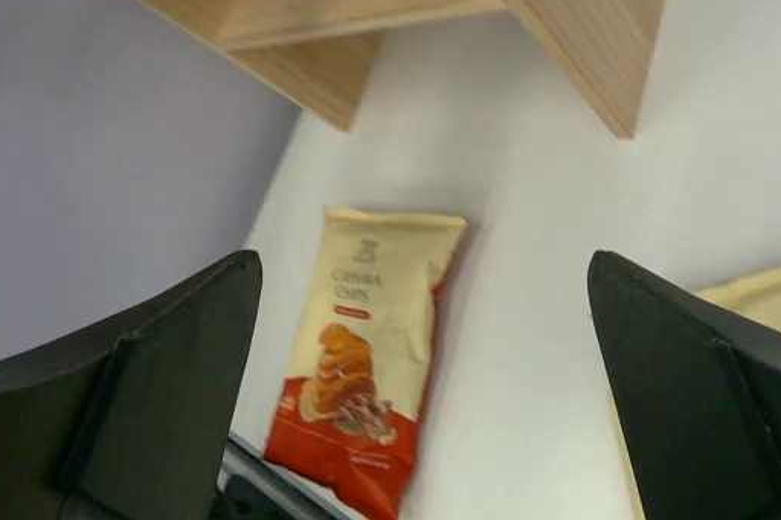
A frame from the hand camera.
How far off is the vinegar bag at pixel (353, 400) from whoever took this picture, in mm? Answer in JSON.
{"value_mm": 545}

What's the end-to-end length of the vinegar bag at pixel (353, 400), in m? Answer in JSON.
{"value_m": 0.262}

